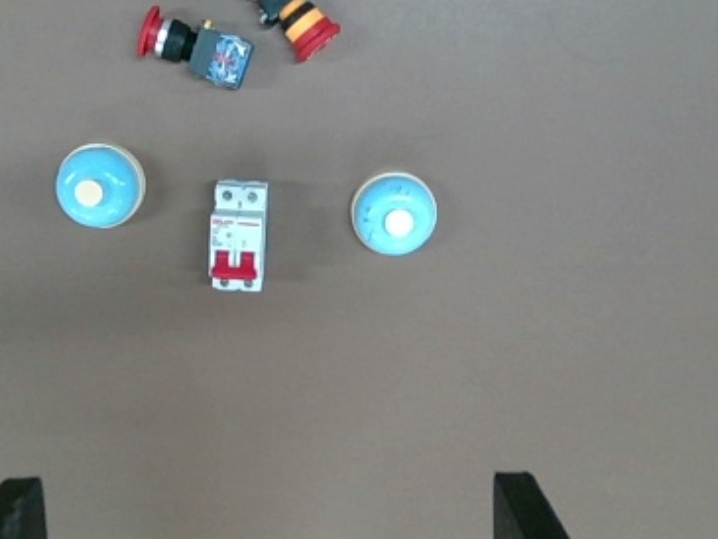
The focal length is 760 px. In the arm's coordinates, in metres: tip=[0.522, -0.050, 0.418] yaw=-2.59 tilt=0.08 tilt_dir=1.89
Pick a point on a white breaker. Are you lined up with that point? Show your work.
White breaker: pixel (239, 235)
Going straight down, the gripper lands at: (309, 183)
Gap right in the image ~ -0.047 m
Gap up in the image ~ -0.025 m
Image right, in the arm's axes = (cos(yaw), sin(yaw)) = (cos(-2.59), sin(-2.59)) = (-0.852, -0.524)
Image up, in the arm's axes = (-sin(yaw), cos(yaw)) = (0.524, -0.852)
Move = gap right * image right + gap up * image up = -0.047 * (-0.852, -0.524) + (-0.025) * (0.524, -0.852) = (0.027, 0.046) m
Target = tip + move = (0.522, -0.050) + (0.027, 0.046) = (0.549, -0.004) m
Length of the move = sqrt(0.027**2 + 0.046**2) = 0.053 m
Lined up (within 0.02 m)? 0.053 >= 0.02, so no
